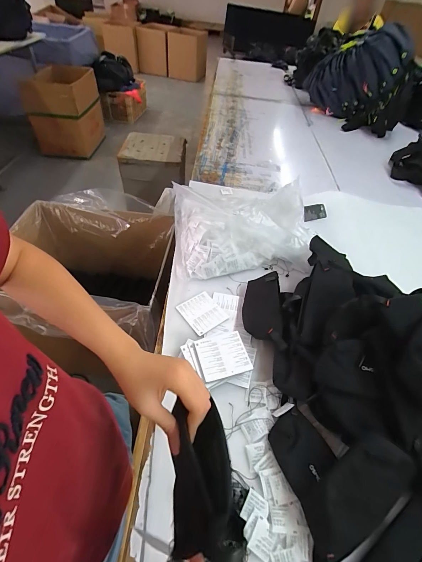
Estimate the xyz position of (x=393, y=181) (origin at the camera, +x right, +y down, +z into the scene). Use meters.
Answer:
(0.889, -0.486, 1.333)

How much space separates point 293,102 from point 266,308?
6.575 feet

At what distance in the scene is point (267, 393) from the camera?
0.538 metres

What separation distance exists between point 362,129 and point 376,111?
12.2 cm

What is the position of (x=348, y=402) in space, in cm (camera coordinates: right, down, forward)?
(24.0, 21.3, 47.8)

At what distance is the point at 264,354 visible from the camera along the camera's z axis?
0.603 metres

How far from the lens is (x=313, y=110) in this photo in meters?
1.975

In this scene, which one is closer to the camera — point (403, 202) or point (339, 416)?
point (339, 416)

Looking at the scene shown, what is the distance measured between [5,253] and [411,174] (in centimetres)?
166.9

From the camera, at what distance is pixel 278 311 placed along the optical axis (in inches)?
23.51

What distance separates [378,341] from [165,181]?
1.604 m

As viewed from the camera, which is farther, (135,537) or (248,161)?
(248,161)

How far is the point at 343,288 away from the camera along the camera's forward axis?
579mm

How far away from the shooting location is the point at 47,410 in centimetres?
23.2

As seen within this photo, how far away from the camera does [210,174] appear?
1119 mm

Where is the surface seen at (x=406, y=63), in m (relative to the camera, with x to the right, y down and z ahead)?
(1.165, -1.296, 1.623)

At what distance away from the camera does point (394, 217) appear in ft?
3.718

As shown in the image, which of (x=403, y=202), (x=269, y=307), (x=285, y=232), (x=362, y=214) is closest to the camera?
(x=269, y=307)

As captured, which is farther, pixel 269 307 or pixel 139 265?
pixel 139 265

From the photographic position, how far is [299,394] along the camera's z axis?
512 mm

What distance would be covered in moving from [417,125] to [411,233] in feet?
4.282

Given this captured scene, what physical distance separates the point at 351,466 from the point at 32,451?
41.0 centimetres

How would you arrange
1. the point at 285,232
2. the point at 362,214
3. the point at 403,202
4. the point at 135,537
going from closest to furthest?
the point at 135,537 → the point at 285,232 → the point at 362,214 → the point at 403,202
